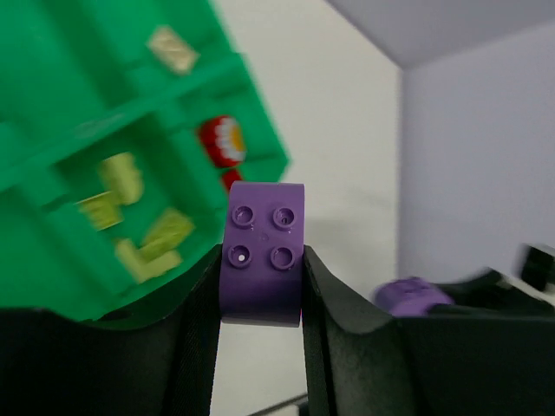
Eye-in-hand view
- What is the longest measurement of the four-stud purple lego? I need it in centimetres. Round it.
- Around 6 centimeters
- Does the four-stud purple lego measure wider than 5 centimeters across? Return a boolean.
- False
